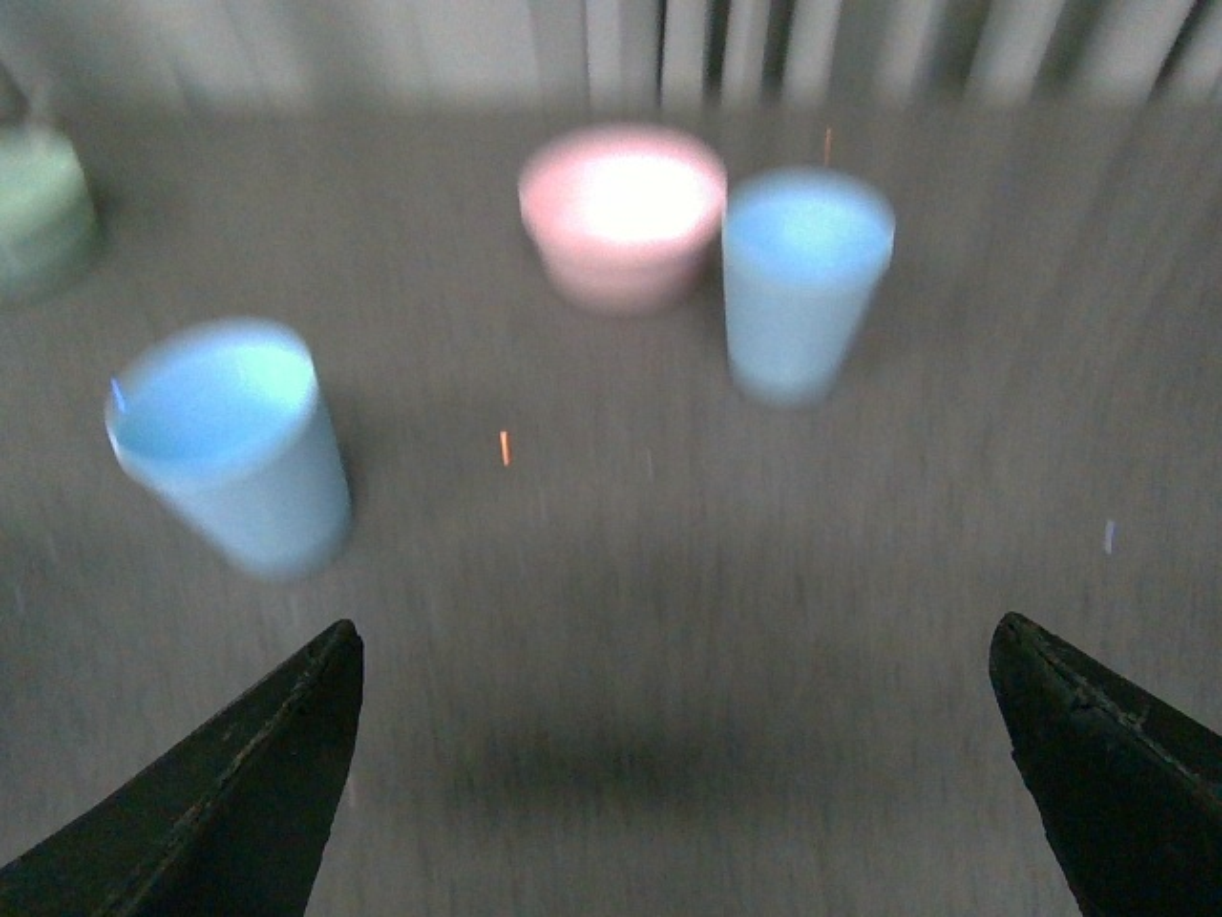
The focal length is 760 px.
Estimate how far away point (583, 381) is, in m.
0.40
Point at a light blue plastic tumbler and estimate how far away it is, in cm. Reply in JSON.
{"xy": [808, 234], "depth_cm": 37.8}
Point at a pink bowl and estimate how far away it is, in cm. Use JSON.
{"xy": [621, 201], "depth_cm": 48.5}
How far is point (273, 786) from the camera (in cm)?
7.7
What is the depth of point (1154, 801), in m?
0.07
